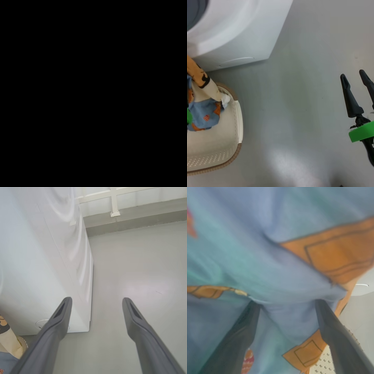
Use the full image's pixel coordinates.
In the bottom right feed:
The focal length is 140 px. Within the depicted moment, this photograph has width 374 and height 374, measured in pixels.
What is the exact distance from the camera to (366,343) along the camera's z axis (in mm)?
333

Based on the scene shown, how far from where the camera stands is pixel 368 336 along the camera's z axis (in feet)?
1.12

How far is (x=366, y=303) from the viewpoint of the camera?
14.68 inches

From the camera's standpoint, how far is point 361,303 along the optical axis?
14.58 inches

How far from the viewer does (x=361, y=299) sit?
1.225 ft

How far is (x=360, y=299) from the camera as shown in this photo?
1.226 ft
